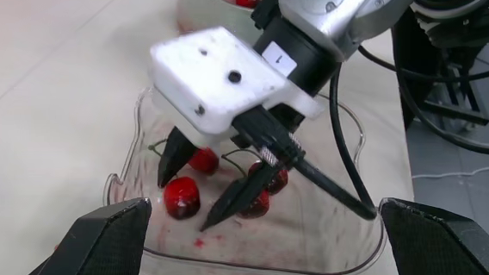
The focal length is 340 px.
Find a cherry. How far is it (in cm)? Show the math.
Pixel: (181, 194)
Opposite edges: (177, 179), (186, 217)
Apparent size = √((186 − 177)² + (217 − 179)²) = 39 px
True size ≈ 2.9 cm
Depth = focal length × true size / apparent size = 340 × 2.9 / 39 = 25.3 cm
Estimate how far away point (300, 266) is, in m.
0.240
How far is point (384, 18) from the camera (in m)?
0.162
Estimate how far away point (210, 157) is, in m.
0.279
